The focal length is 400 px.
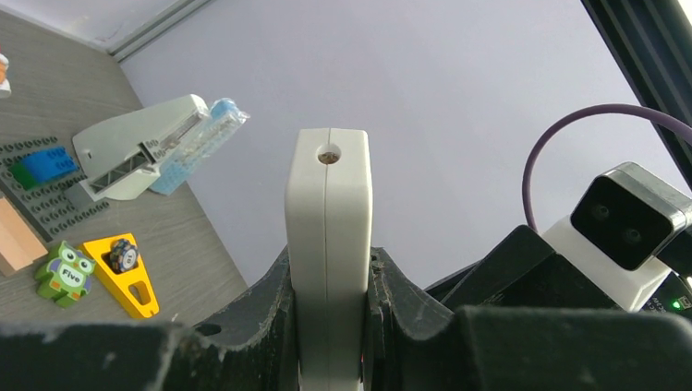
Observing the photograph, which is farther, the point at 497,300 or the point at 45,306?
the point at 45,306

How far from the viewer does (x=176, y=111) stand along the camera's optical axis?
0.593 m

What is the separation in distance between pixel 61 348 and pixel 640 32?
8.777 ft

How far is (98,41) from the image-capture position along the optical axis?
33.16 inches

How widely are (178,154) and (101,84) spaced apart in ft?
0.767

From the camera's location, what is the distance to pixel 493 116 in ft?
2.829

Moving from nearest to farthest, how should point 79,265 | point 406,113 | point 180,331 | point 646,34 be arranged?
point 180,331 < point 79,265 < point 406,113 < point 646,34

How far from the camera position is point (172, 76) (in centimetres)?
91.4

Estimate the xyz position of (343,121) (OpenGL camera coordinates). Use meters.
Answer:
(-0.006, 0.165, -0.888)

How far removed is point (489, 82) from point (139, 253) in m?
0.748

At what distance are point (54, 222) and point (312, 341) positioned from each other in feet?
1.679

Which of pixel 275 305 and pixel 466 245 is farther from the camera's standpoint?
pixel 466 245

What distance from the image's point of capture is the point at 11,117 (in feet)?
1.713

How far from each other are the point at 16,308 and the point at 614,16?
2.628 meters

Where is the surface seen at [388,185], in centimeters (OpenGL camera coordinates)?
(9.4, 2.1, -88.5)

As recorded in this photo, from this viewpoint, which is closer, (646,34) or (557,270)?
(557,270)

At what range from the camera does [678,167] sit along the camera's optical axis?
850 mm

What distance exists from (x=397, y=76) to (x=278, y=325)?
855mm

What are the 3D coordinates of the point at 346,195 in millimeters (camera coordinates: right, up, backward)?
(0, 0, -88)

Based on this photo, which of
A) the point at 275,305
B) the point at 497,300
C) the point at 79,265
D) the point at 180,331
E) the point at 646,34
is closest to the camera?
the point at 180,331

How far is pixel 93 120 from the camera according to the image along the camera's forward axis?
684 millimetres

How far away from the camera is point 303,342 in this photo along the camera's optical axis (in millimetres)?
111

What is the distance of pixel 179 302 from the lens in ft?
2.095
